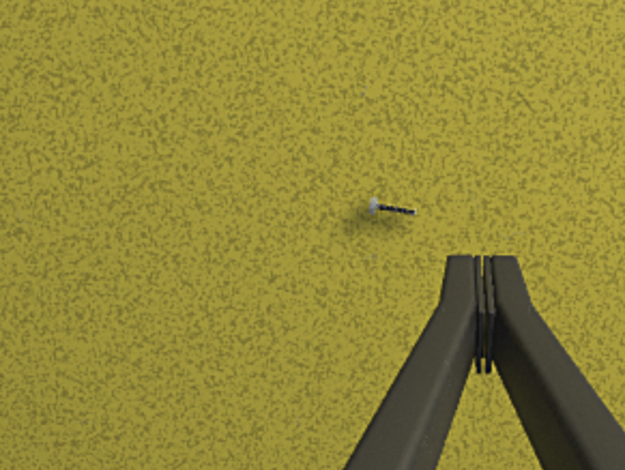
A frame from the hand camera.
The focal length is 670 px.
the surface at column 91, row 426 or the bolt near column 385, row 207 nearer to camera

The bolt near column 385, row 207

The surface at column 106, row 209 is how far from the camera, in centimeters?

30.6 cm

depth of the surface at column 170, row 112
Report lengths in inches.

11.5 in

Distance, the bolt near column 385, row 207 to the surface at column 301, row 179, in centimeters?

3.7 cm

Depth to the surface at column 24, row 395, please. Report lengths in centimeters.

33.0 cm

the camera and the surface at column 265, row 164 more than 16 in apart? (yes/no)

No

